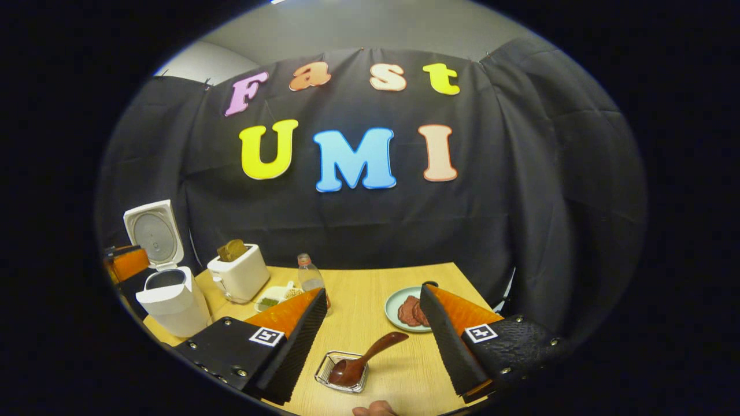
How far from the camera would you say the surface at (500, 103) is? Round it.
roughly 65 cm

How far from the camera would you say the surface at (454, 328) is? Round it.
roughly 7 cm

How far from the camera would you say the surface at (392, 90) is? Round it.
roughly 70 cm

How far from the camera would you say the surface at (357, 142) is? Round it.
roughly 73 cm

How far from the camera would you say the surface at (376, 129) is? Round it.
roughly 72 cm

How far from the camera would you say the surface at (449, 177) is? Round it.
roughly 75 cm

